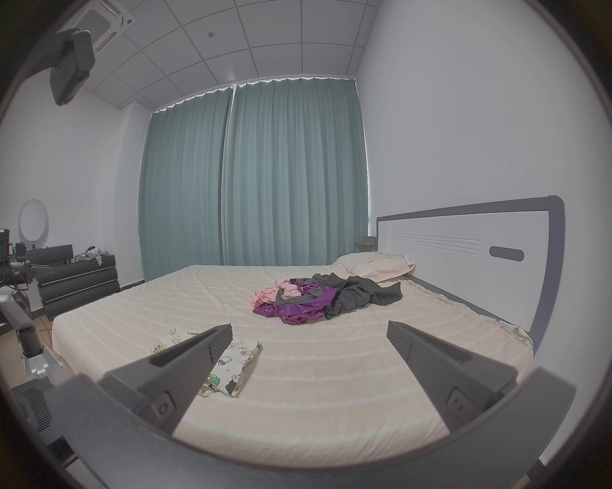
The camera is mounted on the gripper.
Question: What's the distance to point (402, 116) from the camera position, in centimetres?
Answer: 94.9

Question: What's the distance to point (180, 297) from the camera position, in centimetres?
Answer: 75.8

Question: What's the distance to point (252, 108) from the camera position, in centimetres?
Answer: 172.7

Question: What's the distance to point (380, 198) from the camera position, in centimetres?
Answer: 152.3

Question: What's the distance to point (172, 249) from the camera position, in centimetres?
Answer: 194.1

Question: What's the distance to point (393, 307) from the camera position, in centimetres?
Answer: 66.0

